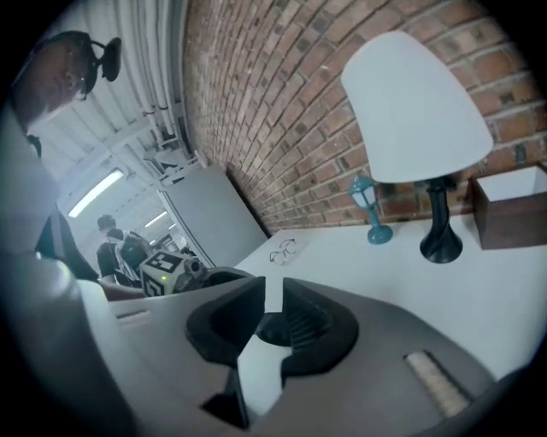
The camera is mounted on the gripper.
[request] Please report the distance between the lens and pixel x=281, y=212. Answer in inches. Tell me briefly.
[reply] In camera coordinates, pixel x=281, y=212 has a depth of 32.5 inches.
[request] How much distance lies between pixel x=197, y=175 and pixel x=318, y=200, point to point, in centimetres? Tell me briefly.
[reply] Measured point to point, pixel x=197, y=175 and pixel x=318, y=200 are 93.0 centimetres apart.
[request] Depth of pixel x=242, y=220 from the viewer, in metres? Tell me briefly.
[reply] The camera sees pixel x=242, y=220 at a depth of 1.036 metres.
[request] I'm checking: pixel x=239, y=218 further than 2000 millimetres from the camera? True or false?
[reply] false
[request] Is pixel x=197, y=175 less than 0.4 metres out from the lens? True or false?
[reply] false
